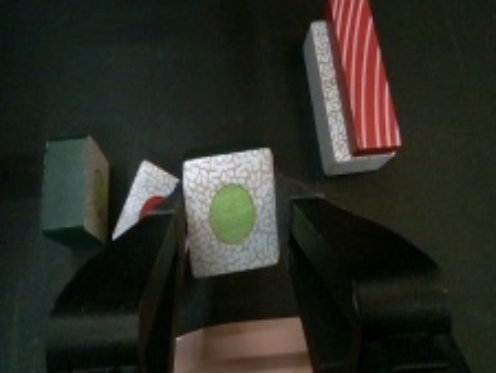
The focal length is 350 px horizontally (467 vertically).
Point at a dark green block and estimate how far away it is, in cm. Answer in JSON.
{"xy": [73, 190], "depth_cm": 16.2}
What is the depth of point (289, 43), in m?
0.23
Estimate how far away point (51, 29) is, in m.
0.22
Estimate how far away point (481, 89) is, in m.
0.23
